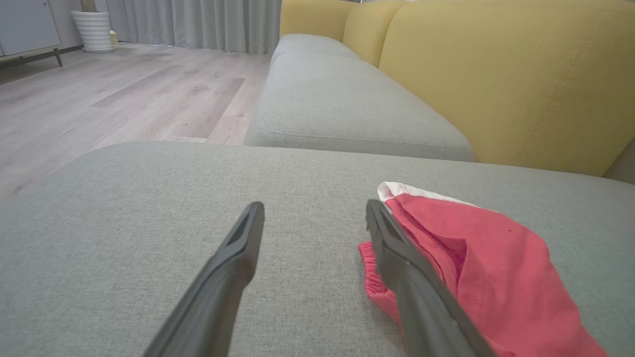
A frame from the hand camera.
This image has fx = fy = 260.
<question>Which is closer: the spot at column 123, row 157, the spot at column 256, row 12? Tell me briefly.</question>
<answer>The spot at column 123, row 157.</answer>
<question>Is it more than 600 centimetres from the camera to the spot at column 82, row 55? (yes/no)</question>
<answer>No.</answer>
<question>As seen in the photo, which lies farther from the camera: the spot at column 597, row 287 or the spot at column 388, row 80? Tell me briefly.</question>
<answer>the spot at column 388, row 80</answer>
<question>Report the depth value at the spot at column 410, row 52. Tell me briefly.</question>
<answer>Depth: 112.8 centimetres.</answer>
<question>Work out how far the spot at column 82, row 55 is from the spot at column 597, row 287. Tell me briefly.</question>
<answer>Roughly 358.0 centimetres.</answer>
